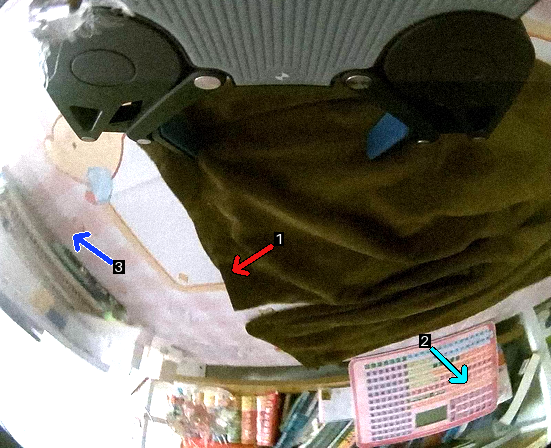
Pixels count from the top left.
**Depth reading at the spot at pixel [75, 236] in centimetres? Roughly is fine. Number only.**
22

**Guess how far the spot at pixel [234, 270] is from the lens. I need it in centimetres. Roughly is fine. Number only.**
21

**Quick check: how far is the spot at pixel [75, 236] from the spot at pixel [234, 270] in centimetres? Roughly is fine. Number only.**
19

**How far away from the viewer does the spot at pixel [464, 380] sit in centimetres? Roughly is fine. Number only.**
33

